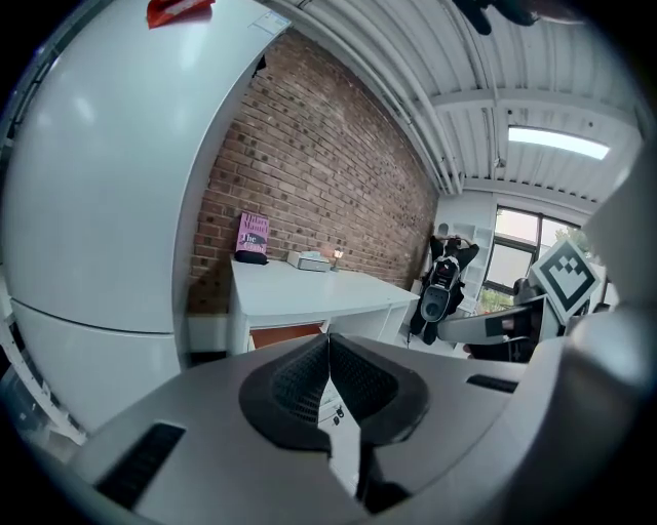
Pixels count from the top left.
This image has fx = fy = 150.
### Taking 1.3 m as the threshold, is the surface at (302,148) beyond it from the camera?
No

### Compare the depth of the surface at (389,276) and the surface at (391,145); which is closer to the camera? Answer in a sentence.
I'd say the surface at (391,145).

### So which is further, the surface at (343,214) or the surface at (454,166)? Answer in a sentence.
The surface at (454,166) is further.

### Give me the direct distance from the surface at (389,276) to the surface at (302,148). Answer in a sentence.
I'd say 1.73 m.

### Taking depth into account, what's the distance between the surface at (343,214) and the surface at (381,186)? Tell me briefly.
Around 0.59 m.

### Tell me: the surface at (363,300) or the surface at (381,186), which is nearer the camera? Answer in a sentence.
Pretty sure it's the surface at (363,300).

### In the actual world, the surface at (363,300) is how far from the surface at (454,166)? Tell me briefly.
2.52 m

